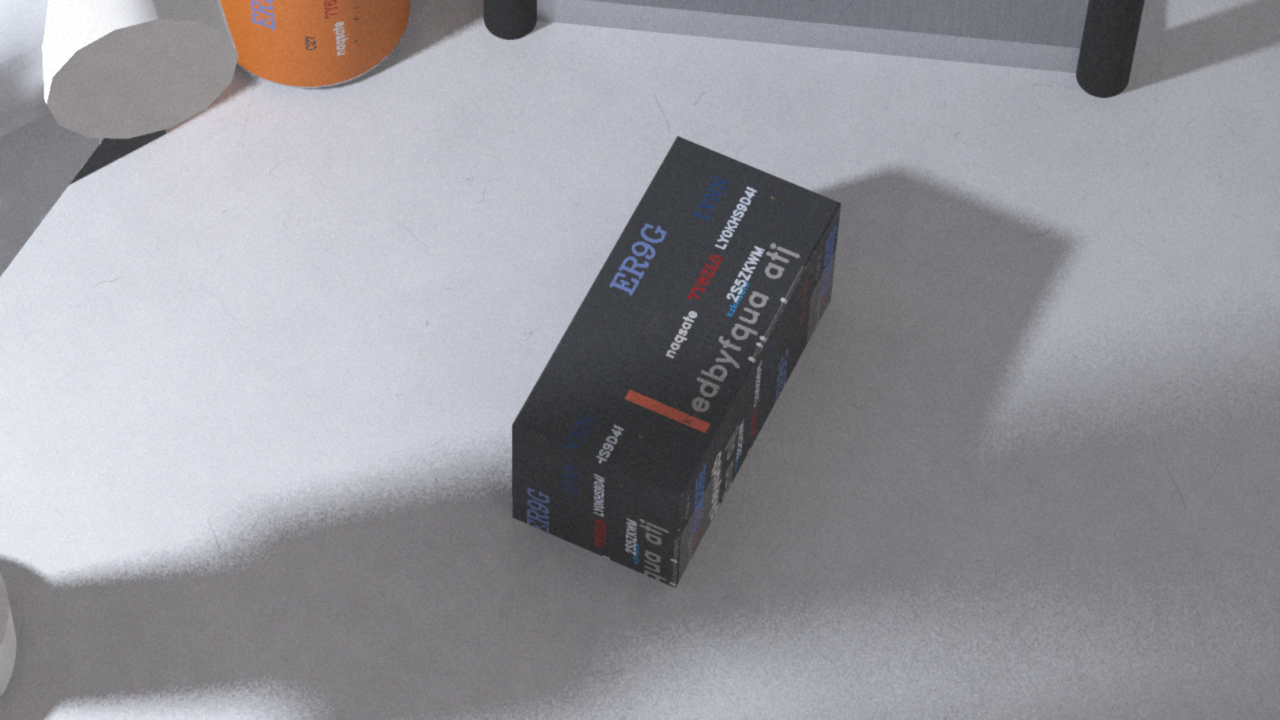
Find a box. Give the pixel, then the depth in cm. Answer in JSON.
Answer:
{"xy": [674, 361], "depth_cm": 156.2}

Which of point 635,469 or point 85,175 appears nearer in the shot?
point 635,469

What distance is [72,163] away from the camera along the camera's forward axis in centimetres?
131.9

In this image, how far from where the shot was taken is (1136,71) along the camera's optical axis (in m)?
1.71

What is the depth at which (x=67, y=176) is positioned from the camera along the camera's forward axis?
4.347 feet

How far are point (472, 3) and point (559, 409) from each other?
0.22 metres

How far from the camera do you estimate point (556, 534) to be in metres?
1.60

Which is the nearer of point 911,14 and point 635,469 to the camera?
point 635,469

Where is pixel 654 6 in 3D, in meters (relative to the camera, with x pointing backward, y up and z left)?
(-1.696, 0.129, -0.005)

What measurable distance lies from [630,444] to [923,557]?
12.1 cm

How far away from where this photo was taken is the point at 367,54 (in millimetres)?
1684

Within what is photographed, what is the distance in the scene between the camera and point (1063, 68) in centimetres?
170.2

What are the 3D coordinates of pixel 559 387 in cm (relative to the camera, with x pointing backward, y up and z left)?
(-155.6, -0.9, 2.7)

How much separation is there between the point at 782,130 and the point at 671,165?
9.7 centimetres

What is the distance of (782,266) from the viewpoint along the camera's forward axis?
5.190 feet

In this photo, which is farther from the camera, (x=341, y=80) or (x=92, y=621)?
(x=341, y=80)

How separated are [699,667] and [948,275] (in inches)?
7.14

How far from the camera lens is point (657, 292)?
62.03 inches
